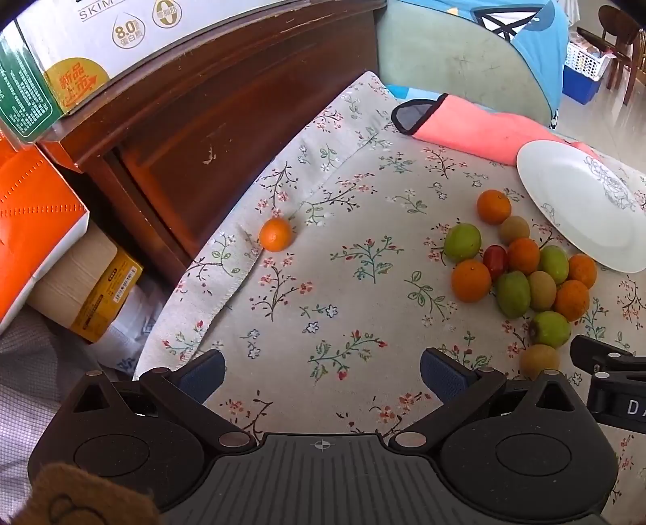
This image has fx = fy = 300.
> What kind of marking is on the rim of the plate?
The rim has a grey floral design.
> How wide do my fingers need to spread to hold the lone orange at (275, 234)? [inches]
1.2 inches
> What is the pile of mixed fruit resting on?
The tablecloth
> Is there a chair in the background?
Yes, there is a wooden chair in the background.
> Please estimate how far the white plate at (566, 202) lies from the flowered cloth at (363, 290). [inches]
9.9 inches
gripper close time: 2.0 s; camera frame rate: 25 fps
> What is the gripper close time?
2.0 s
